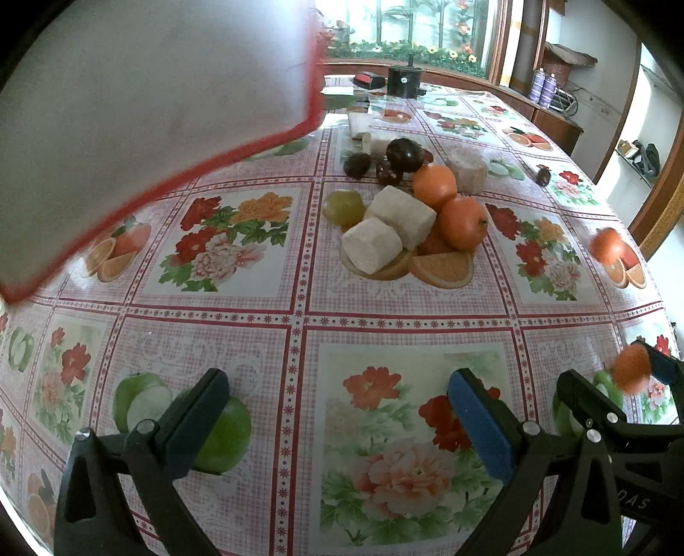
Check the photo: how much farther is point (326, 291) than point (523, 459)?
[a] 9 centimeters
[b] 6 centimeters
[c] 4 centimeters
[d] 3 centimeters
[a] 9 centimeters
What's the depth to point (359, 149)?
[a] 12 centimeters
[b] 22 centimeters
[b] 22 centimeters
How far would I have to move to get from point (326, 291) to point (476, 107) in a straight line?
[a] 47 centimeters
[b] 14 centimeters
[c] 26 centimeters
[a] 47 centimeters
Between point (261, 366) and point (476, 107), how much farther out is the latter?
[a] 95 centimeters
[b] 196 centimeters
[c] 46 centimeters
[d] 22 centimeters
[d] 22 centimeters
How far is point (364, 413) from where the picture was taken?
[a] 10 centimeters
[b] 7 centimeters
[a] 10 centimeters
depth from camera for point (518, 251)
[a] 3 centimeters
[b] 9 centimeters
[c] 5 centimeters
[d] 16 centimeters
[d] 16 centimeters
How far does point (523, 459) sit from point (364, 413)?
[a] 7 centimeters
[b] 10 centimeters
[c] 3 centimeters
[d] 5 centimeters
[a] 7 centimeters
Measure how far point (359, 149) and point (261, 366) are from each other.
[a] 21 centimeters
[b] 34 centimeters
[a] 21 centimeters
